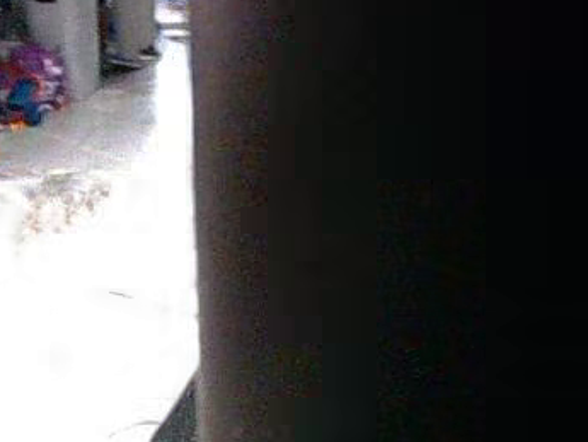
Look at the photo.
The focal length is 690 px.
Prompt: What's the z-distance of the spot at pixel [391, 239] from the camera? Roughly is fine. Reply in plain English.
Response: Roughly 6 cm from the viewpoint.

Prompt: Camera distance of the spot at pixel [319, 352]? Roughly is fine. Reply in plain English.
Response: Close to 7 cm.

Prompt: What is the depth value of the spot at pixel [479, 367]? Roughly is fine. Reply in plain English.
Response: 7 cm from the camera.

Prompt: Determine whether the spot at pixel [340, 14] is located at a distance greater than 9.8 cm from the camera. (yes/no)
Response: no

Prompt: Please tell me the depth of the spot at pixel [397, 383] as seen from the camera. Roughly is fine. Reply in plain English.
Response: About 7 cm from the camera.

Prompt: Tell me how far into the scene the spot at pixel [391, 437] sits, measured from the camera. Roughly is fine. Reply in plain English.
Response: Maybe 7 cm.

